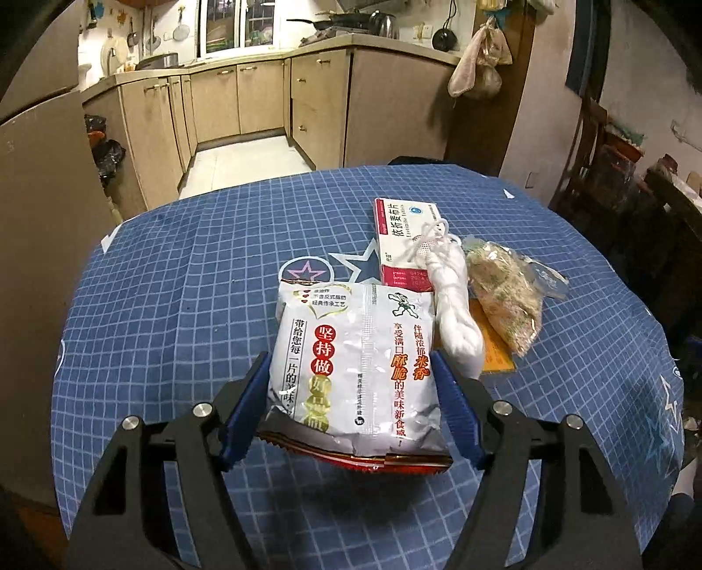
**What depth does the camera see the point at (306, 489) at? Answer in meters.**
Measured from the camera, the point at (306, 489) is 0.104 meters away.

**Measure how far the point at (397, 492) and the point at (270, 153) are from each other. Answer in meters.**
The point at (397, 492) and the point at (270, 153) sit about 2.081 meters from each other.

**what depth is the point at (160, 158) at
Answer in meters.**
The camera sees the point at (160, 158) at a depth of 0.902 meters.

